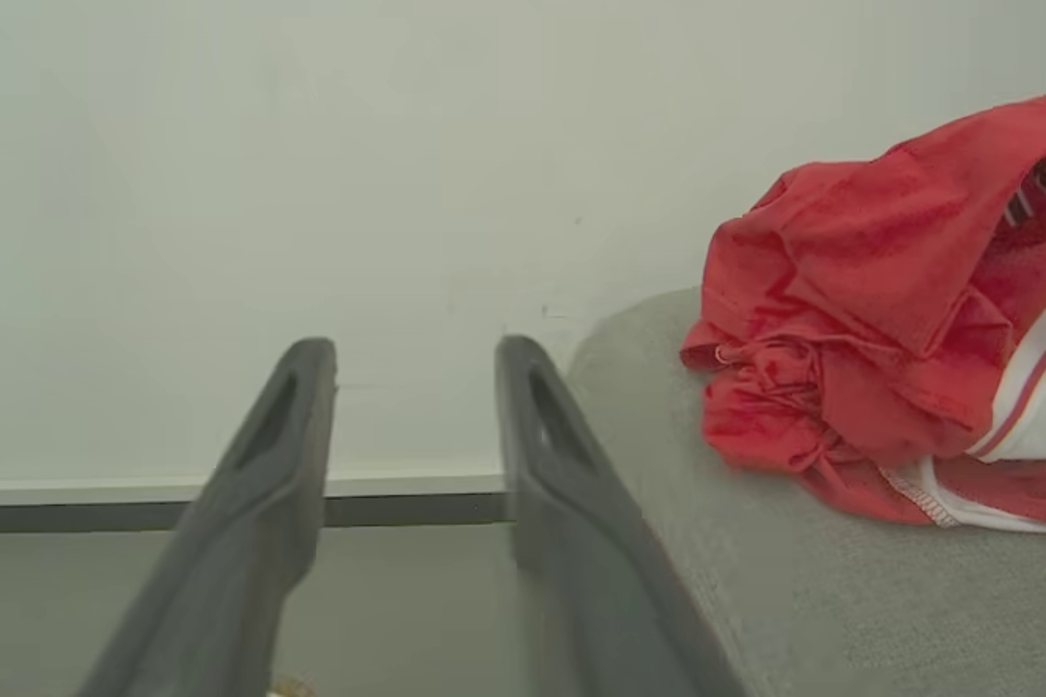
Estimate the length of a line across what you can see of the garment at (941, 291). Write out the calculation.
Physical size ≈ 16.0 cm
Endpoints: (927, 522), (952, 123)
Apparent size = sqrt((952 - 927)^2 + (522 - 123)^2) = 400 px
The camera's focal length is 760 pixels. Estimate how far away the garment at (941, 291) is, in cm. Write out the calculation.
Depth = focal length * physical size / apparent size = 760 * 16.0 / 400 = 30.4 cm
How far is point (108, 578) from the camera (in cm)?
78.5
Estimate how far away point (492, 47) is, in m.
0.618
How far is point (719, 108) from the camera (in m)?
0.633
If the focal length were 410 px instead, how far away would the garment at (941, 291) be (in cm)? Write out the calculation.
Depth = focal length * physical size / apparent size = 410 * 16.0 / 400 = 16.4 cm
